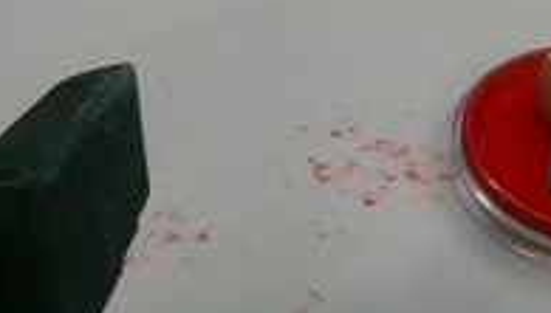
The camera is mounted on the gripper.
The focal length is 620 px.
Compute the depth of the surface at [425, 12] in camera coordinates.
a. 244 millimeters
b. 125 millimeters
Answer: a.
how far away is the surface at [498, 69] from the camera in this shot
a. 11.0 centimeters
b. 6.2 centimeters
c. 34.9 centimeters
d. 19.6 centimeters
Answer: d.
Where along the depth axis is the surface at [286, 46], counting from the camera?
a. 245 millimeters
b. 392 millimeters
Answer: a.
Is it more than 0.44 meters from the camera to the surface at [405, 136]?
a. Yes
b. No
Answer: b.
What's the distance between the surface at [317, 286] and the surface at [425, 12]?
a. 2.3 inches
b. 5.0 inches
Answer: b.
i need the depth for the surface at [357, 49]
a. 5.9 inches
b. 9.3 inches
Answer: b.
